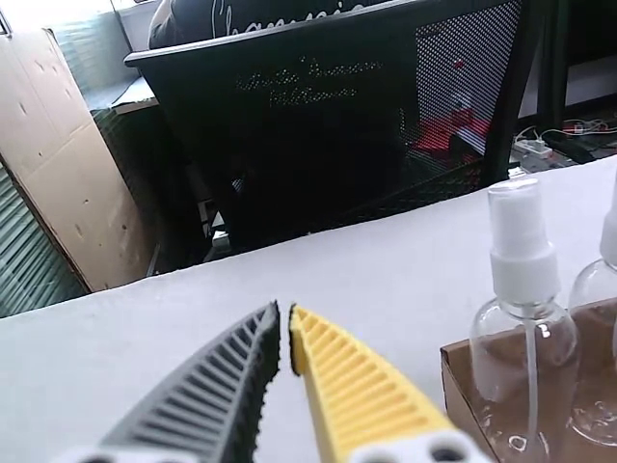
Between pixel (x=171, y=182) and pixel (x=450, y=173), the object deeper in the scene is pixel (x=171, y=182).
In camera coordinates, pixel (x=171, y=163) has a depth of 1538mm.
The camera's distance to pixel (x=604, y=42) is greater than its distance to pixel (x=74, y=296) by 711mm.
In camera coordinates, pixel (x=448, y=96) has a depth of 540mm.
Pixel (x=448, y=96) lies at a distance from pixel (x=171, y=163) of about 1198mm.
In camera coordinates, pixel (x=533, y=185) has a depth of 151mm.
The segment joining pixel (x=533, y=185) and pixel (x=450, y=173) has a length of 489mm.
